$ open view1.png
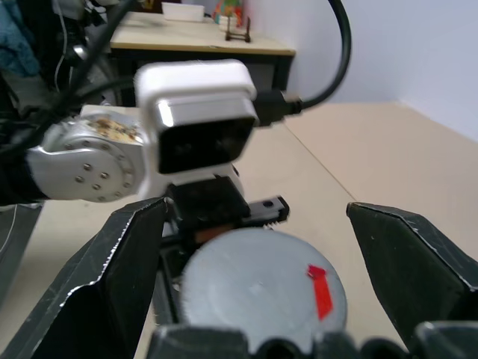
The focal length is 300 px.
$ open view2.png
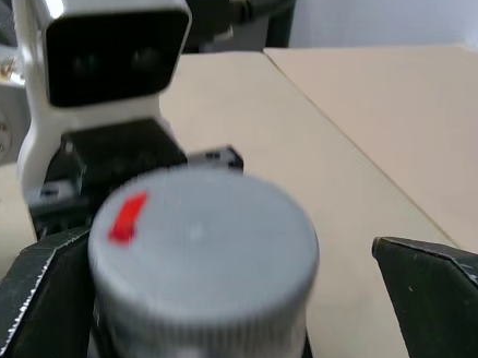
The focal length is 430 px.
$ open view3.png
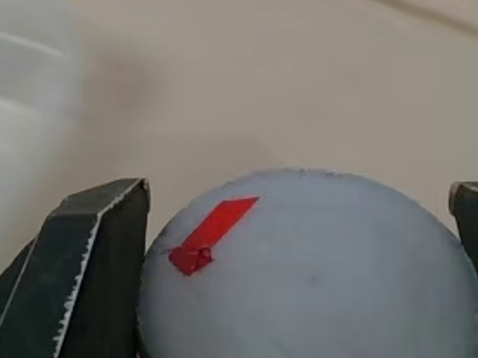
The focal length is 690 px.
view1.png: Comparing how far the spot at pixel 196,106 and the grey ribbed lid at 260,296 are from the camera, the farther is the spot at pixel 196,106.
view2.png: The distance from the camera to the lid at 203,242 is 8.5 cm.
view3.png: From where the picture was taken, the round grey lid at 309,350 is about 7.8 cm away.
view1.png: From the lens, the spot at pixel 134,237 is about 7.2 cm away.
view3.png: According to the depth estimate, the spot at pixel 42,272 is 6.9 cm from the camera.
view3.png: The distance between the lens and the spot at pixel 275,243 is 8.7 cm.
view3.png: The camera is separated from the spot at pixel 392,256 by 8.6 cm.
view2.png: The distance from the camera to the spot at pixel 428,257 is 8.4 cm.
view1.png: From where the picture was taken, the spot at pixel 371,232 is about 8.9 cm away.
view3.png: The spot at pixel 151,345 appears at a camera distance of 8.3 cm.
